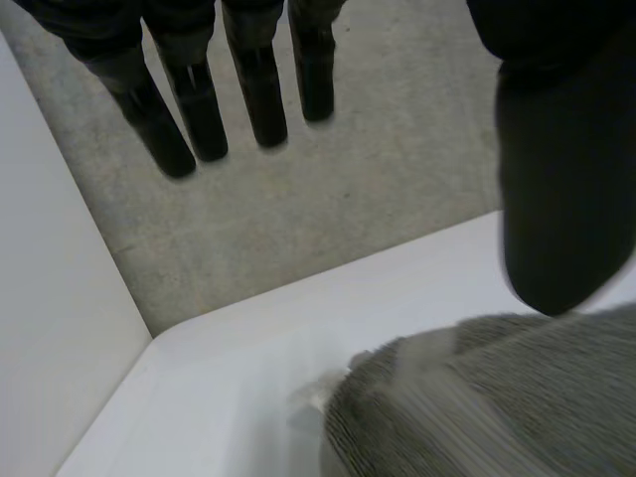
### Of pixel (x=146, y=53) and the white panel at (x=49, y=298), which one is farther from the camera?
pixel (x=146, y=53)

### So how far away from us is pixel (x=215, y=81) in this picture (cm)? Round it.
53

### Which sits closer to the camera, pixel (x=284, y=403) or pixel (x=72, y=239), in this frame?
pixel (x=284, y=403)

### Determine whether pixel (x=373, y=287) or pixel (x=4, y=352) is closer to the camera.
pixel (x=4, y=352)

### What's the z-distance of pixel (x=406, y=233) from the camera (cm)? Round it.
61

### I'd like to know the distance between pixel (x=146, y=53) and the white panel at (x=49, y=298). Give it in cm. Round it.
34

